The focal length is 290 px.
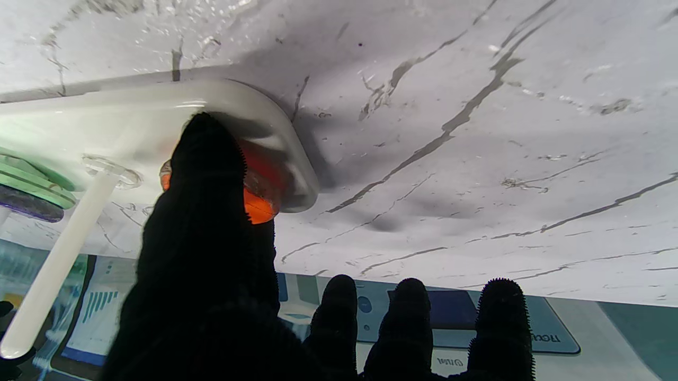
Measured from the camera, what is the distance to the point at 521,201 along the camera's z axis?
129mm

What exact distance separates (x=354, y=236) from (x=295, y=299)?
38.9 cm

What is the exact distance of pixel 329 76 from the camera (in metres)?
0.088

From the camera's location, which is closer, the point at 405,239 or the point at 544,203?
the point at 544,203

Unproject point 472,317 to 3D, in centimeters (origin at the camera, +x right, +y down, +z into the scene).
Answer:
(22.0, 18.1, 44.0)

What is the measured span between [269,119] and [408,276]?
22.5 cm

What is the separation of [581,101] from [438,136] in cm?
3.9

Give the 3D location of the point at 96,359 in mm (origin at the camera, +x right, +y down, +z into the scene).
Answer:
(-513, 355, 631)

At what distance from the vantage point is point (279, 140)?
0.105 meters

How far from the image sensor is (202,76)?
0.318 ft

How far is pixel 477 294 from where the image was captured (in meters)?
0.456

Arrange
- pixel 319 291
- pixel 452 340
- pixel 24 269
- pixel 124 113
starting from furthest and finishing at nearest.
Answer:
pixel 24 269
pixel 319 291
pixel 452 340
pixel 124 113

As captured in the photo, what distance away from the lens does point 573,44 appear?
67 millimetres

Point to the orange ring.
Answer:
(259, 203)

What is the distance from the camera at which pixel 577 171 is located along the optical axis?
105mm

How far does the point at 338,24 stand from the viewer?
0.240 ft

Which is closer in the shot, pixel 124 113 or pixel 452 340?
pixel 124 113

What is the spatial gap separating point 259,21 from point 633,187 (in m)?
0.143
